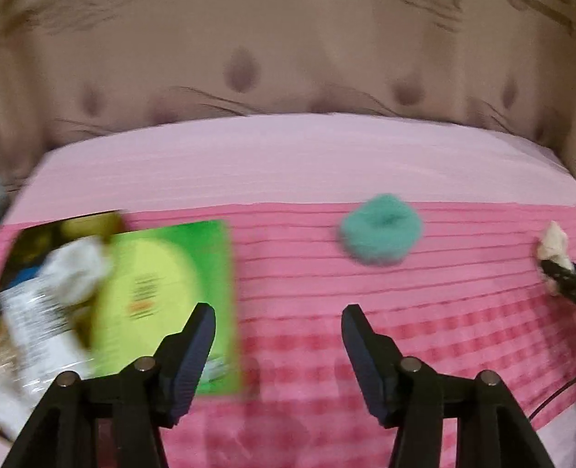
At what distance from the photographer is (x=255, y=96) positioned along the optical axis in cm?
42.4

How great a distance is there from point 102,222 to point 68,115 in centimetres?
36.6

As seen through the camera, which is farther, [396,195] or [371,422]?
[396,195]

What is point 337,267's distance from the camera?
0.841ft

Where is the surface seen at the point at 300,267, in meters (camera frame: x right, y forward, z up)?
(0.011, 0.256, -0.031)

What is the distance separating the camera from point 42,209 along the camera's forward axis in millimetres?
303

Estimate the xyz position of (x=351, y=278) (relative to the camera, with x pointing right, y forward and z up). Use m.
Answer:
(0.057, 0.249, -0.040)

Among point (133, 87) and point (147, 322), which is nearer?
point (147, 322)

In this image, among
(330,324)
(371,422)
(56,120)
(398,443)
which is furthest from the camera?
(56,120)

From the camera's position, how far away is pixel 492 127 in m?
0.44

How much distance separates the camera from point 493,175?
0.36 meters

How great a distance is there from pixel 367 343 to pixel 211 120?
44.0 cm

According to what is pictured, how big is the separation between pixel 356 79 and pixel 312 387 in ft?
1.42

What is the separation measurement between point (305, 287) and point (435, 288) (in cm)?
12.5

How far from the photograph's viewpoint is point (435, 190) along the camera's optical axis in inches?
12.95

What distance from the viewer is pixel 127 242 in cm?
19.0

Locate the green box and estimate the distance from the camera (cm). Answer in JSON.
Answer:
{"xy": [177, 284], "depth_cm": 16.9}

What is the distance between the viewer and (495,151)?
400 mm
